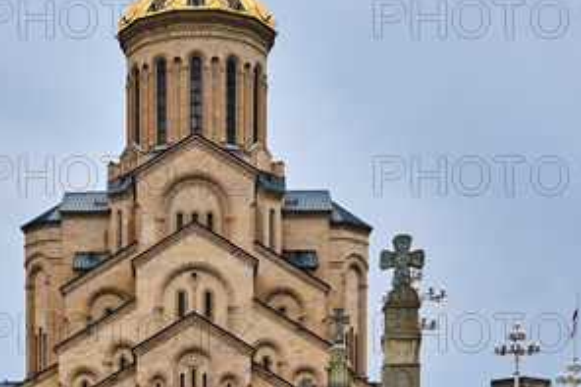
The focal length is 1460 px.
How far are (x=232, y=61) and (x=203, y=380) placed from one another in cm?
1430

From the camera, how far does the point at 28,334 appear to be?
204 feet

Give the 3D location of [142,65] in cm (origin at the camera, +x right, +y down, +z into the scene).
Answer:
(-617, -533, 6082)

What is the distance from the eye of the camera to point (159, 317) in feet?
185

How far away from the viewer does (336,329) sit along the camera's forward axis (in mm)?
26570

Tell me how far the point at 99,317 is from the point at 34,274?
528cm

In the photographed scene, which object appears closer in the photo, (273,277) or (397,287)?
(397,287)

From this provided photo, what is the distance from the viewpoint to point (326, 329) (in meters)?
58.2

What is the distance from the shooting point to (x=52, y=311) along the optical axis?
2396 inches

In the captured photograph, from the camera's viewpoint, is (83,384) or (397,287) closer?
(397,287)

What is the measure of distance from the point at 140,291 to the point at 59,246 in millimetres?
7002

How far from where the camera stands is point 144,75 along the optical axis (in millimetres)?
60719

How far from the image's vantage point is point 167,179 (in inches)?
2324

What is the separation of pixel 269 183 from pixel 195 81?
17.6 feet

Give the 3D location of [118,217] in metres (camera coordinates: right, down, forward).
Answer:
(-7.19, 0.98, 60.96)

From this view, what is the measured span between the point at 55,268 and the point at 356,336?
13.1 m

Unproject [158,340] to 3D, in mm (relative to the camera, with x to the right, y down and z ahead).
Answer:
(-4850, 5402, 53356)

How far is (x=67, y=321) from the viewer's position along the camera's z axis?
5895 cm

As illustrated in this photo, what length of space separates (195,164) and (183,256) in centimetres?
416

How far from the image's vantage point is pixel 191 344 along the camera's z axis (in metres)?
53.3
